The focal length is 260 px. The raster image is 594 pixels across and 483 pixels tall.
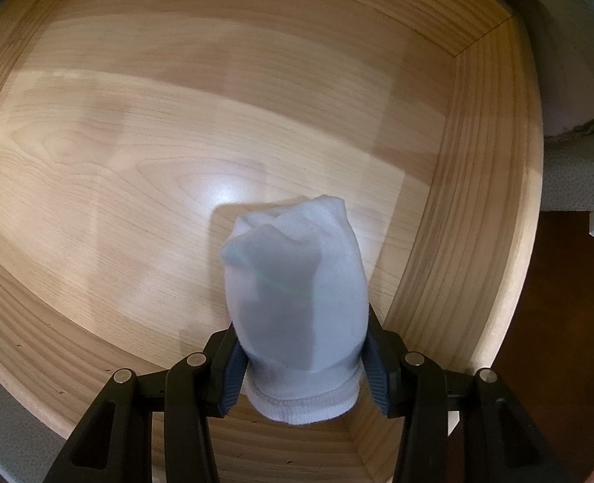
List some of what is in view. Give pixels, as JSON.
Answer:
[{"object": "wooden drawer", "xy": [95, 126]}, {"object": "rolled white garment", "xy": [298, 294]}]

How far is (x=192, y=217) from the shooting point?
13.9cm

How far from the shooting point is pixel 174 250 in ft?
0.460

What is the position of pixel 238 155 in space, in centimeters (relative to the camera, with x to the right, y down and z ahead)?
(-3.3, -4.9, 13.9)

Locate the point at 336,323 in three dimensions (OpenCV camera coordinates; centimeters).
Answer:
(1.4, 2.9, 8.7)

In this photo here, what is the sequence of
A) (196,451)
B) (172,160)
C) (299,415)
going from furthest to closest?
(172,160)
(299,415)
(196,451)

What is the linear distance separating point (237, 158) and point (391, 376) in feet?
0.427

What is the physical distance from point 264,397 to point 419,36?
0.263 m

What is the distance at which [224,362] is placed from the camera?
77mm

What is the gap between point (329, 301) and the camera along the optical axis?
8.6 cm

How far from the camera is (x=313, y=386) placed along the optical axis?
0.091 m

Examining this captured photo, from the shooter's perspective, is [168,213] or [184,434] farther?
[168,213]

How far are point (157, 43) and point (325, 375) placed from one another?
0.218 metres

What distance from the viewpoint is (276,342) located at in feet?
0.282

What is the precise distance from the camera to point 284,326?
3.35 inches

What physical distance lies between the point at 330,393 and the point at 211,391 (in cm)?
5.1

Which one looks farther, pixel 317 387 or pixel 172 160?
pixel 172 160

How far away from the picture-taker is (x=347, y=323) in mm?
89
